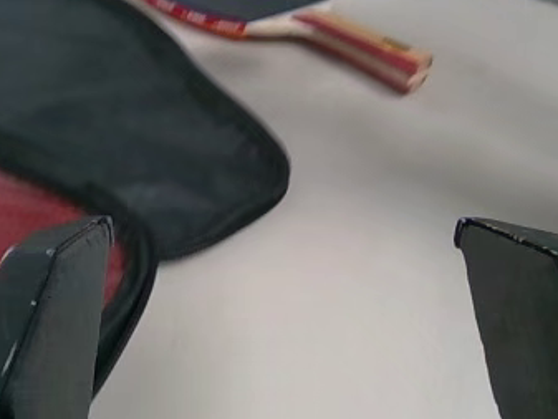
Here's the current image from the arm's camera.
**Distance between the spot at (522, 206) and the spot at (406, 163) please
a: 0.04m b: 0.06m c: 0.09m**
b

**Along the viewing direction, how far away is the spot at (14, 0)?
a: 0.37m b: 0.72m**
a

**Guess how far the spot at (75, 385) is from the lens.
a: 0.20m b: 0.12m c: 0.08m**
c

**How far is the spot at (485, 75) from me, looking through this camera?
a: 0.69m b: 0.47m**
b

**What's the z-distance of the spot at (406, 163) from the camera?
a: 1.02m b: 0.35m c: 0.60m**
b

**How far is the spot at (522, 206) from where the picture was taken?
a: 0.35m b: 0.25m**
a

